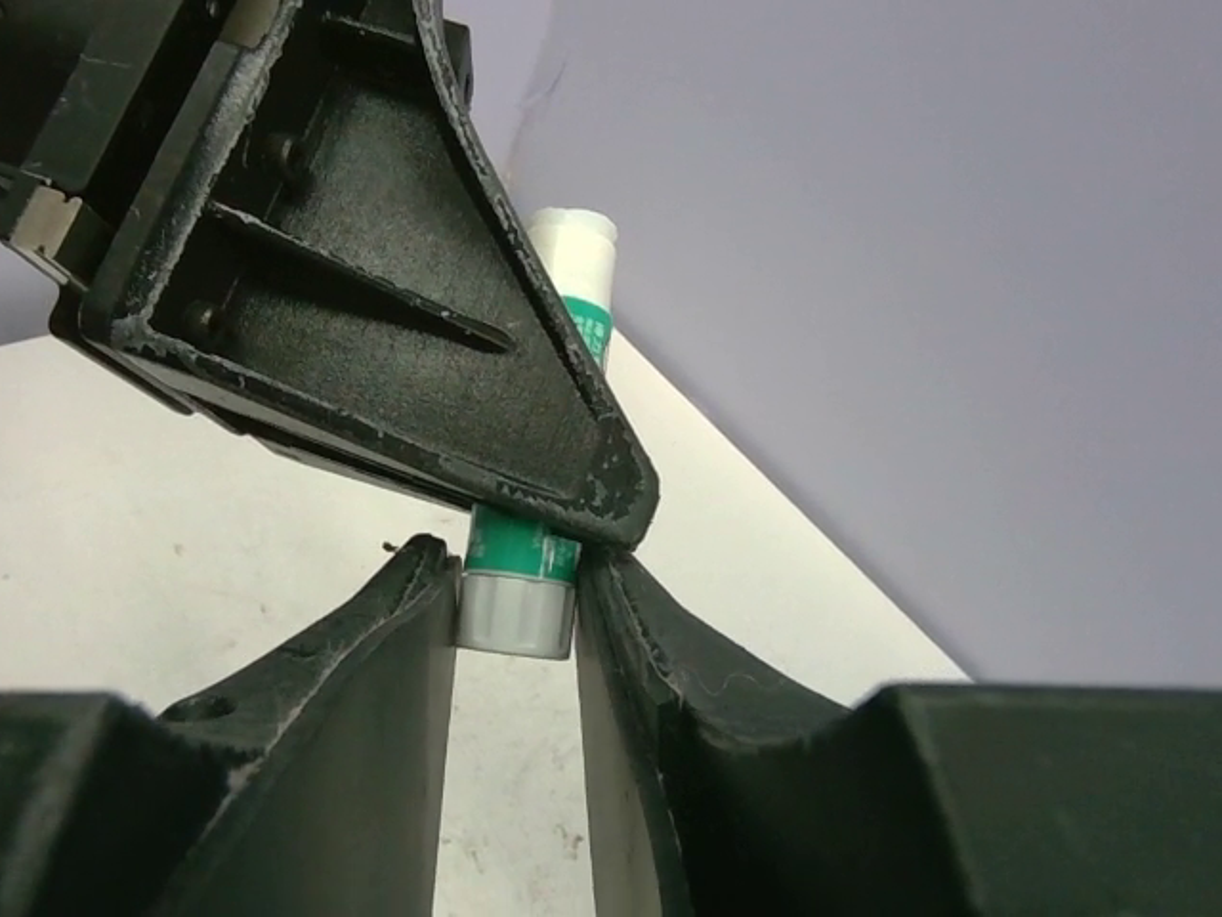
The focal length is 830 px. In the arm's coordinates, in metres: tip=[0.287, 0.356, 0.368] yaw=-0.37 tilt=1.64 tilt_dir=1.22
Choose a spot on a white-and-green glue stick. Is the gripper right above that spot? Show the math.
White-and-green glue stick: at (516, 602)
Where the gripper would land: (513, 558)
Gap right in the image: about -0.002 m
Gap up in the image: about -0.017 m
Image right, in the arm's axes = (cos(yaw), sin(yaw)) = (cos(-0.37), sin(-0.37)) = (0.932, -0.362)
Image up, in the arm's axes = (-sin(yaw), cos(yaw)) = (0.362, 0.932)
Move = gap right * image right + gap up * image up = -0.002 * (0.932, -0.362) + (-0.017) * (0.362, 0.932) = (-0.008, -0.015) m
Target = tip + move = (0.287, 0.356) + (-0.008, -0.015) = (0.279, 0.341) m
Distance to move = sqrt((-0.008)^2 + (-0.015)^2) = 0.017 m
Lined up (within 0.02 m)? 0.017 < 0.02, so yes
